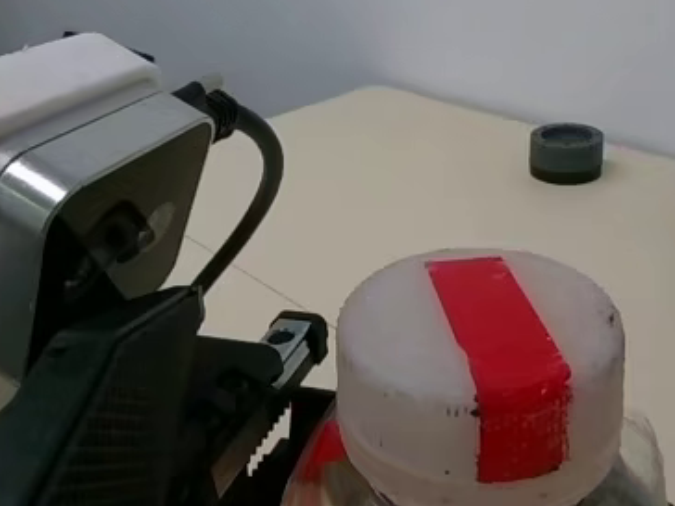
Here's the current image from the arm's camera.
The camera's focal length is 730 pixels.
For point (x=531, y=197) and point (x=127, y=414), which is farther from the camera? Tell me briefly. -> Of the two, point (x=531, y=197) and point (x=127, y=414), the farther is point (x=531, y=197).
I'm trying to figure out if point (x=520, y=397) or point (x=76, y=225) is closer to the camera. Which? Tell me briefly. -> Comparing how far point (x=520, y=397) and point (x=76, y=225) are from the camera, the nearer is point (x=520, y=397).
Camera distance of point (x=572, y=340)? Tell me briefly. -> The distance from the camera to point (x=572, y=340) is 8 cm.
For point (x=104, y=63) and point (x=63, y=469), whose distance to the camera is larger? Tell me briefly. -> Comparing how far point (x=104, y=63) and point (x=63, y=469) are from the camera, the farther is point (x=104, y=63).
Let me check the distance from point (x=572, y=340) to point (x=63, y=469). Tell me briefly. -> Taking depth into account, point (x=572, y=340) and point (x=63, y=469) are 5 cm apart.
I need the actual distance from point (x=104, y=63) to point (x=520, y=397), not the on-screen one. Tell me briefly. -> The distance separating point (x=104, y=63) and point (x=520, y=397) is roughly 9 cm.
